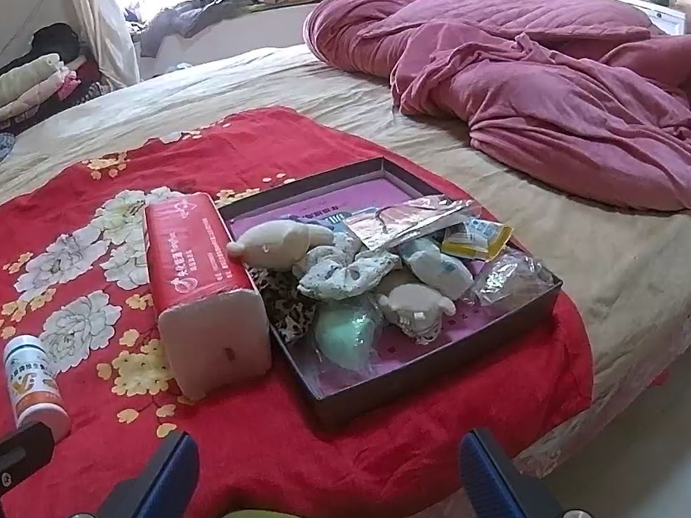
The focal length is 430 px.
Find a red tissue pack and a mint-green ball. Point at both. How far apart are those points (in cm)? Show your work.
Red tissue pack: at (196, 267), depth ≈ 30.0 cm
Mint-green ball: at (347, 325), depth ≈ 29.4 cm
Offset across the image ≈ 11.7 cm
Depth offset = 30.0 - 29.4 = 0.6 cm
Straight-line distance = √(offset across the image² + depth offset²) = √(11.7² + 0.6²) = 11.7 cm
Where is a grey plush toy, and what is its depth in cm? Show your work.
Position in the image: (281, 246)
Opposite edges: (280, 220), (280, 271)
Span in the image = 271 - 220 = 51 px
Real span ≈ 3.7 cm
Depth = focal length × real span / span in the image = 430 × 3.7 / 51 = 31.2 cm
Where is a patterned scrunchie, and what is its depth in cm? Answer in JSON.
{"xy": [343, 269], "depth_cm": 30.3}
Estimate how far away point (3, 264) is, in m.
0.527
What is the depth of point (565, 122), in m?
0.460
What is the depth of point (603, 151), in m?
0.440
